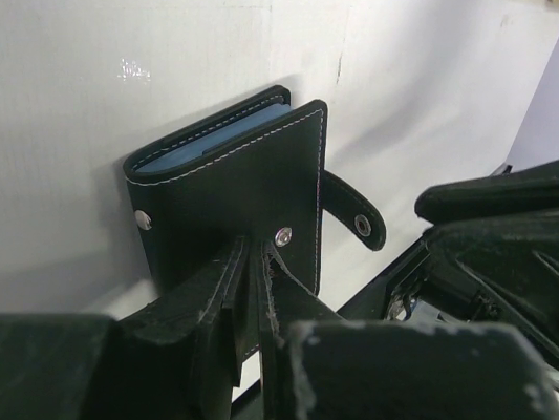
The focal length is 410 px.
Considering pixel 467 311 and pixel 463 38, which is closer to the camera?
pixel 463 38

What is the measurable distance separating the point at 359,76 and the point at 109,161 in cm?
13.0

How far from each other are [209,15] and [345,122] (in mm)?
104

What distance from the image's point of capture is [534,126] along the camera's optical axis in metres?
0.625

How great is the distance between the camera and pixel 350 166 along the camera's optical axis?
0.232m

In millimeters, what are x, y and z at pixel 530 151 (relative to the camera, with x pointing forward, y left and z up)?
(642, -387, 90)

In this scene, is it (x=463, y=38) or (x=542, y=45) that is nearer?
(x=463, y=38)

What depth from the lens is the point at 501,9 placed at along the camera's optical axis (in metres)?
0.317

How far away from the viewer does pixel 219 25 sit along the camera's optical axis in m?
0.122

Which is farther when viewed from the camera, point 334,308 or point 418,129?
point 334,308

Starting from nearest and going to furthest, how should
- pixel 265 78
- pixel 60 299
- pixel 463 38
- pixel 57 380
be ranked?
pixel 57 380 < pixel 60 299 < pixel 265 78 < pixel 463 38

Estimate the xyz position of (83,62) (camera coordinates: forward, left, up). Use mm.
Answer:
(96, 48, 36)

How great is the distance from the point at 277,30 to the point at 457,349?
0.433 feet

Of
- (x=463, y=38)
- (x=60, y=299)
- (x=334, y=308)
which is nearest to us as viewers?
(x=60, y=299)

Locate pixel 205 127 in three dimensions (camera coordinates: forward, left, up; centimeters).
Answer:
(13.2, 2.4, 2.7)

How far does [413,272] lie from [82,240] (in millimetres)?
378

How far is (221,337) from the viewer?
0.091m

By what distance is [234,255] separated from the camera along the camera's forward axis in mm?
121

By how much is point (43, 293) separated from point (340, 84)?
0.145 m

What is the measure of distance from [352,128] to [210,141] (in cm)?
10.6

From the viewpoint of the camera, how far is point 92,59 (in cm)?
9.7

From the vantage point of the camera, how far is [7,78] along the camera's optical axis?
85 millimetres

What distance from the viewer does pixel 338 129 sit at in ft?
0.669
